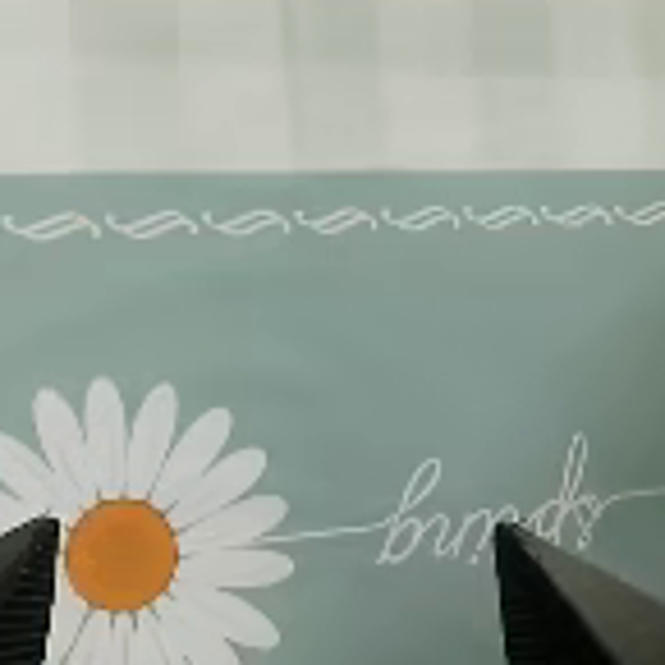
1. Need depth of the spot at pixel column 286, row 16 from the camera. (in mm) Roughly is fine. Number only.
414
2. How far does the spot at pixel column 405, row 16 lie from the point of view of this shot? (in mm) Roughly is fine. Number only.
433
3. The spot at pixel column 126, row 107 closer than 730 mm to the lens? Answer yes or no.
yes
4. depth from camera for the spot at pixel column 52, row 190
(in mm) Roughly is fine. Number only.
374
